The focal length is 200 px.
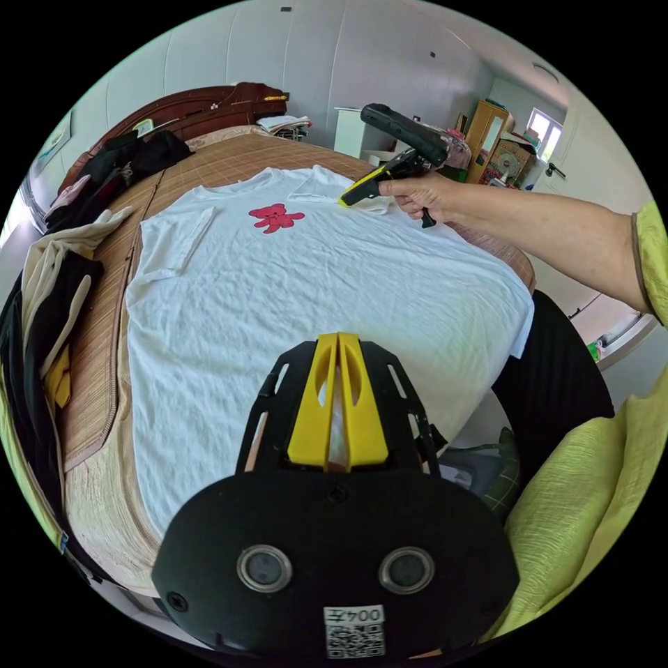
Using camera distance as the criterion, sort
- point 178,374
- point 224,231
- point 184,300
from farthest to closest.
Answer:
1. point 224,231
2. point 184,300
3. point 178,374

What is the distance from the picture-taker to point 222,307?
0.777 feet

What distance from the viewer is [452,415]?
17.1 cm

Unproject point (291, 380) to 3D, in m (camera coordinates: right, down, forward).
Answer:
(-0.020, 0.021, 0.088)

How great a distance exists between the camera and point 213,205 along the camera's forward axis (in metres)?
0.382

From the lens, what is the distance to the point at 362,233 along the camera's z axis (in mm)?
350

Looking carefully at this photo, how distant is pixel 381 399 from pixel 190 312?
270mm

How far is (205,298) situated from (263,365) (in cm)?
14.6

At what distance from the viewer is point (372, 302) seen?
24.6 cm

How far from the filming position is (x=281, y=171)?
505 mm

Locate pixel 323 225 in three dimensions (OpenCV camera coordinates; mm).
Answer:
(-22, -214, 355)

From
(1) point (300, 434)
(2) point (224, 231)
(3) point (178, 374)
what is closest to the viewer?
(1) point (300, 434)

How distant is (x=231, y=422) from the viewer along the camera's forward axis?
15.2cm

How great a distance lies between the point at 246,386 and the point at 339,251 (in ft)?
0.822

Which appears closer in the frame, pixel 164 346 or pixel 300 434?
pixel 300 434

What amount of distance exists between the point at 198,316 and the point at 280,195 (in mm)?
384

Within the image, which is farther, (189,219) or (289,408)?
(189,219)

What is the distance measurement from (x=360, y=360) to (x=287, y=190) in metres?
0.542

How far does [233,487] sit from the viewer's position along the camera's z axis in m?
0.043

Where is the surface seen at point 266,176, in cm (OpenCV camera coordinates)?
(-21.1, -49.1, 48.0)

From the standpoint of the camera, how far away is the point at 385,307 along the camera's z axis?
0.787ft

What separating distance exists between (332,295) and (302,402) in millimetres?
194

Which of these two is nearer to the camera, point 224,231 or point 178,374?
point 178,374
